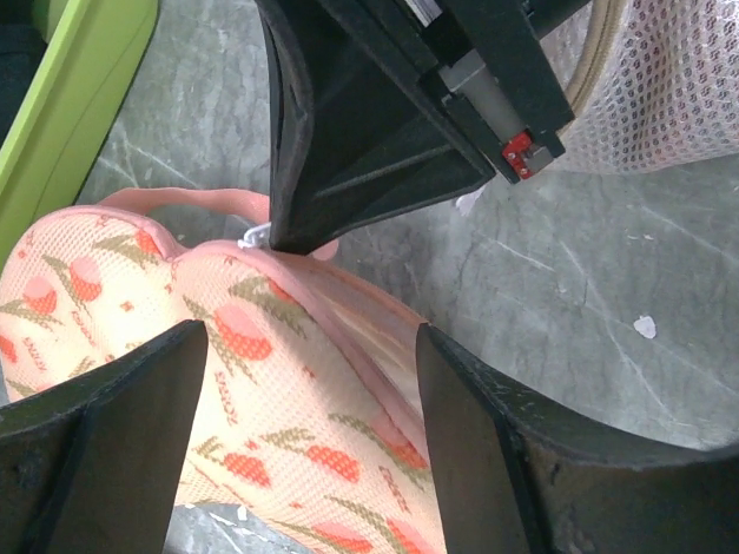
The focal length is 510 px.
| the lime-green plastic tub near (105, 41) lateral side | Left |
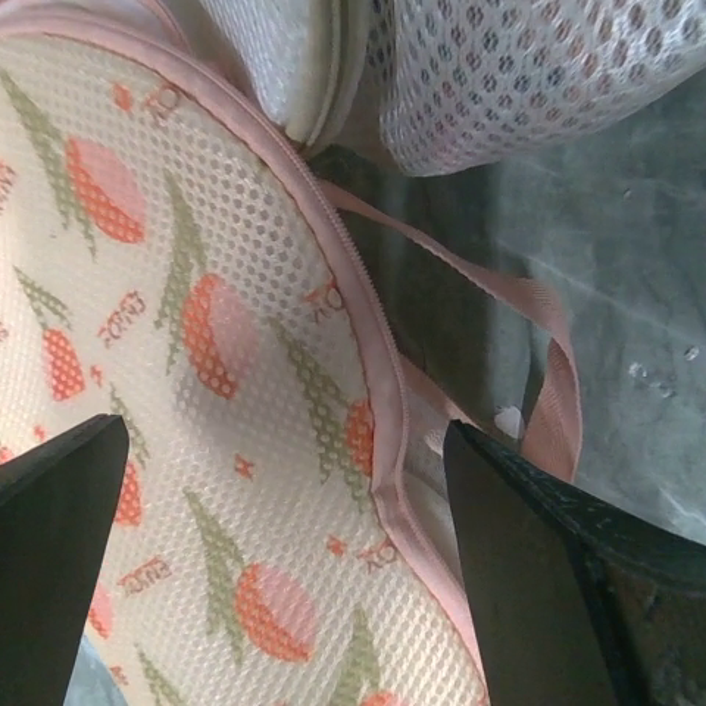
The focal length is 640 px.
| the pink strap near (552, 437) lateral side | Right |
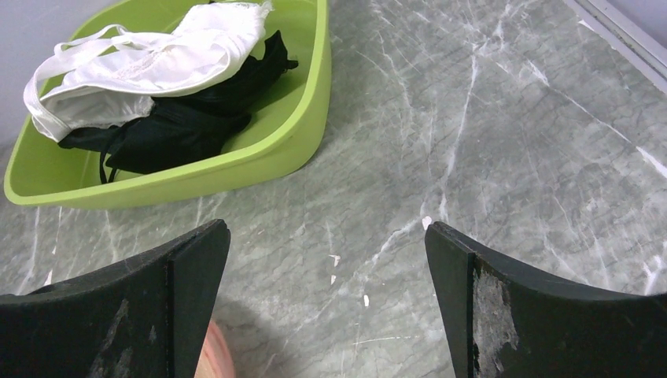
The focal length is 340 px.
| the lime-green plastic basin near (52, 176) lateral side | Left |
